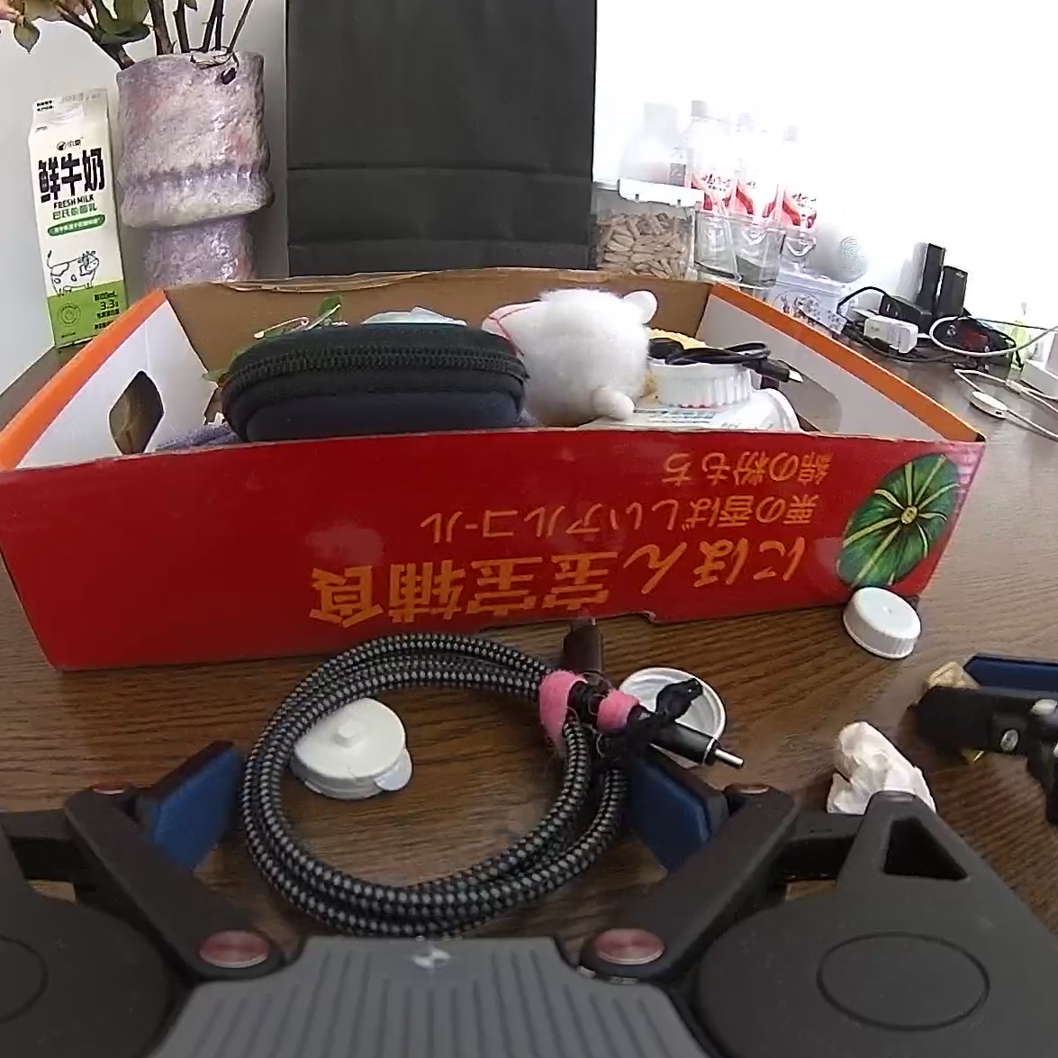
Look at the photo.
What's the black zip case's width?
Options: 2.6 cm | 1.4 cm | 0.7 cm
2.6 cm
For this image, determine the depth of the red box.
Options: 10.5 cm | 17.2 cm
17.2 cm
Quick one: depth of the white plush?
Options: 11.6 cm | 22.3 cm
22.3 cm
